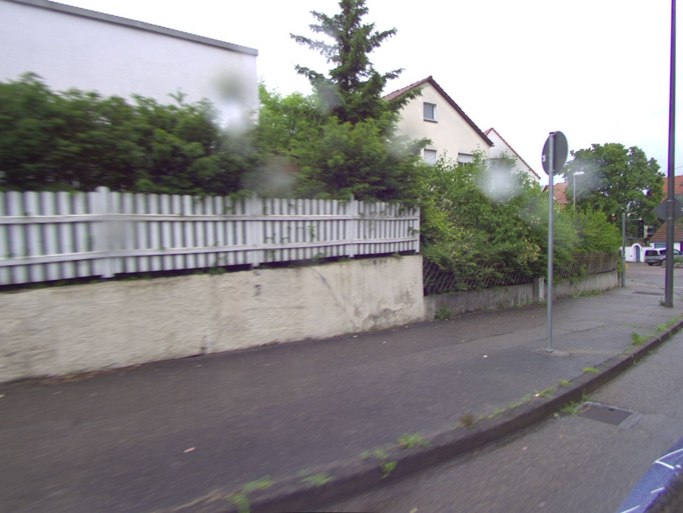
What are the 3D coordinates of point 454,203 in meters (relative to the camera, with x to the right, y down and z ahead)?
(2.80, -1.26, 10.57)

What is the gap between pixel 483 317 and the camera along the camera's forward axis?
343 inches

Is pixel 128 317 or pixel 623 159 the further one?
pixel 623 159

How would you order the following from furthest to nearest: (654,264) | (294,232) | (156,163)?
1. (654,264)
2. (294,232)
3. (156,163)

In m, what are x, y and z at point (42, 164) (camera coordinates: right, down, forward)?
(-3.14, -0.93, 4.33)

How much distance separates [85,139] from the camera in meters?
4.45

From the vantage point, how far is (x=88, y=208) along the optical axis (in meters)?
4.46

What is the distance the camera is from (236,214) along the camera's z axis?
5.47m

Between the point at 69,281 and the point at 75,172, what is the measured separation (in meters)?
1.20

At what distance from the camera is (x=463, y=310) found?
9163mm

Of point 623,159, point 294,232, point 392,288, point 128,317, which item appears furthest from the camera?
point 623,159

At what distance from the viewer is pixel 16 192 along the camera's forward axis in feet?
13.1

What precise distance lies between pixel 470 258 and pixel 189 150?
655 centimetres

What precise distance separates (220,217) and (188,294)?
994 mm

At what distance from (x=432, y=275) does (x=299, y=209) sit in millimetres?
3767

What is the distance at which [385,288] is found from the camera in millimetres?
7427

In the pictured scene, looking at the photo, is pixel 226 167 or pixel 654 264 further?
pixel 654 264

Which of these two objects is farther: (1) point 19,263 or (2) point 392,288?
(2) point 392,288

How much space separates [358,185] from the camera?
6.82 metres

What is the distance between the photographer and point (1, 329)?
3.88 metres

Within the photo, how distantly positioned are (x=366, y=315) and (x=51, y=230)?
15.0ft

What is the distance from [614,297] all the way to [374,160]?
35.5 feet

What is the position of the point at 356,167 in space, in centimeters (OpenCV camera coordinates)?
(26, -148, 733)
